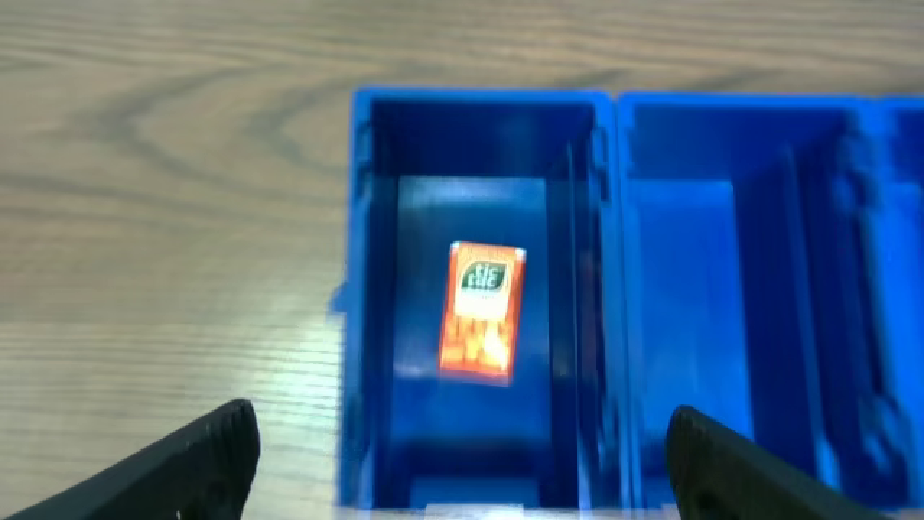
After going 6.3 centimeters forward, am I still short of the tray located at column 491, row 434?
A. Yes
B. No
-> A. Yes
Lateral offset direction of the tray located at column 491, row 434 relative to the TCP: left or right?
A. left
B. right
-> B. right
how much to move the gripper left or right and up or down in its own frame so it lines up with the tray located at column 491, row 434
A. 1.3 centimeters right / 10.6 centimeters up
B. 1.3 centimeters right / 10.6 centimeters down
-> B. 1.3 centimeters right / 10.6 centimeters down
